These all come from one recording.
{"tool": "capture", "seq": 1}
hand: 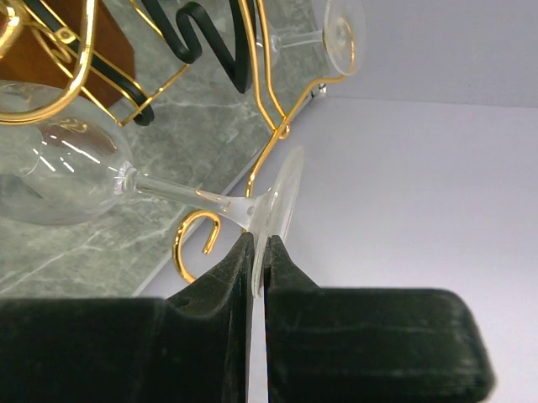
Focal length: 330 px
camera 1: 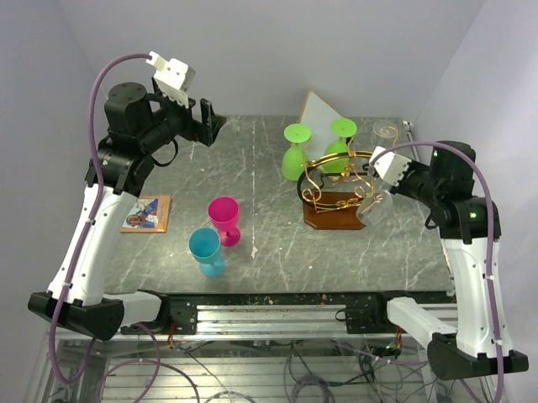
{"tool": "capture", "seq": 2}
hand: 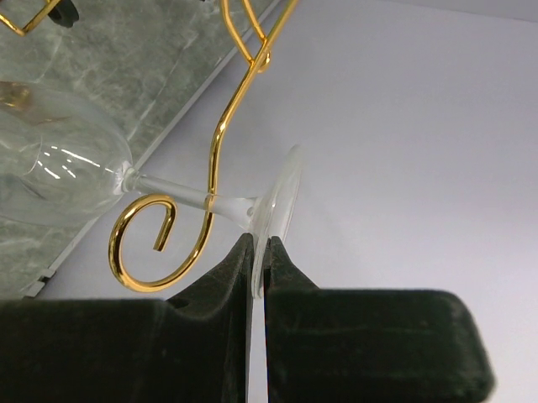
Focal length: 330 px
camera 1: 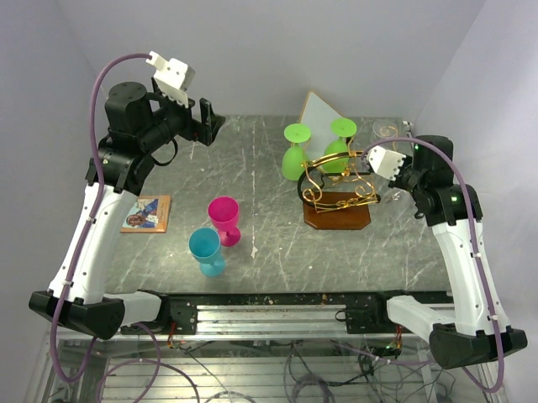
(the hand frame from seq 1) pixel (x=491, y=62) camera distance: 50 centimeters
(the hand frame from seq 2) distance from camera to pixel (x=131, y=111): 42 centimeters
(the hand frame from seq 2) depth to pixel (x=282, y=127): 47 centimeters
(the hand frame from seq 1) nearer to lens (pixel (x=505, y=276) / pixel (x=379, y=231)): Pixel (x=505, y=276)
